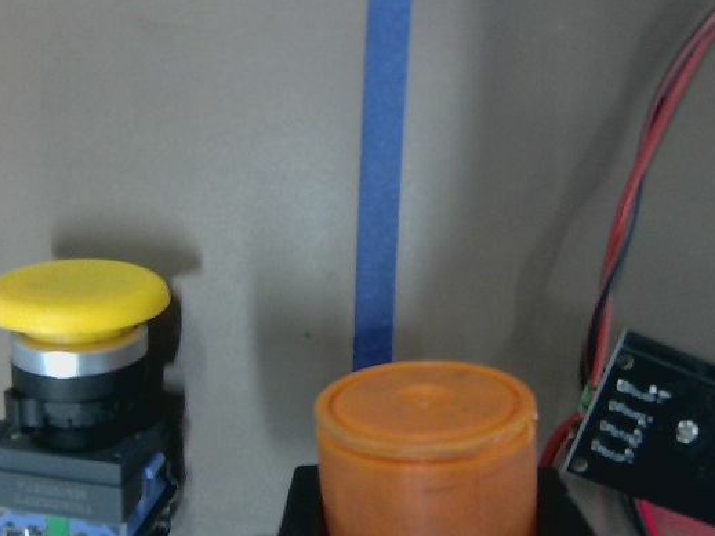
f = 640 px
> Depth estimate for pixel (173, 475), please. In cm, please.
Approx. 17.3 cm.
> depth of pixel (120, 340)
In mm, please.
Approx. 145 mm.
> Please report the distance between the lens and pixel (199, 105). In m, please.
Approx. 0.154 m.
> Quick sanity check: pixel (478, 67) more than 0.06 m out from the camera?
Yep.
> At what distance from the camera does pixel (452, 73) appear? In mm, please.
Approx. 148 mm.
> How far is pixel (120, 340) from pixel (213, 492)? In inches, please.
Approx. 2.2 in.
